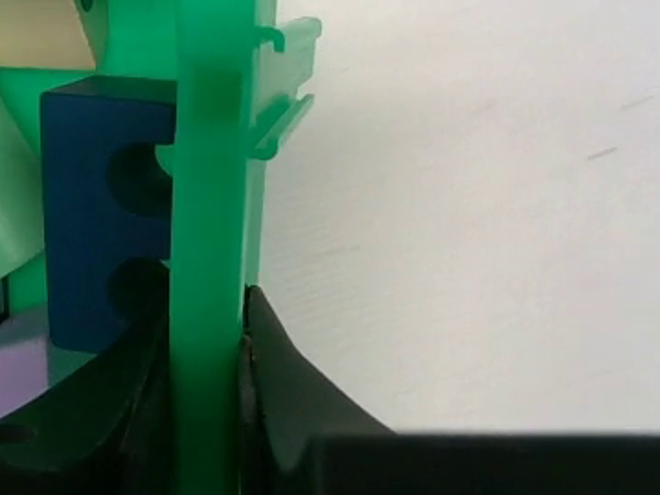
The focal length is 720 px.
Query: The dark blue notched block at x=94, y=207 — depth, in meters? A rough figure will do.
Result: 0.15 m
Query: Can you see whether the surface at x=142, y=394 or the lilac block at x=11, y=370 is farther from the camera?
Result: the lilac block at x=11, y=370
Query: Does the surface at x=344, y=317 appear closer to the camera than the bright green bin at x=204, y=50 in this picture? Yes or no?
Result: no
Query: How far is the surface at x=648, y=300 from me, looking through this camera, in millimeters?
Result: 295 mm
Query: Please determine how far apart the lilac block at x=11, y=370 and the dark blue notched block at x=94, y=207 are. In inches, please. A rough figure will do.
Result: 2 in
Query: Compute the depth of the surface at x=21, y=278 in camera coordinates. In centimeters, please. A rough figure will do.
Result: 18 cm
